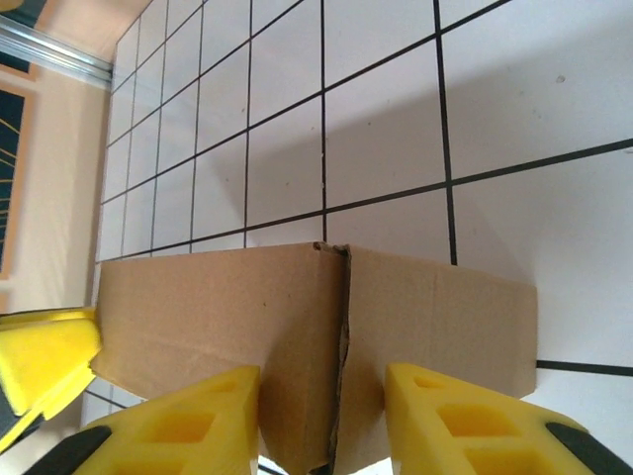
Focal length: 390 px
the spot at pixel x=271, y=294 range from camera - 98 mm.
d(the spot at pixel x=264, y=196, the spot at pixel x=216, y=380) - 282 mm.
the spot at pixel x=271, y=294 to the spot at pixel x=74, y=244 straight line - 749 mm.
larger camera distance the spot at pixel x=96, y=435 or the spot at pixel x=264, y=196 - The spot at pixel x=264, y=196.
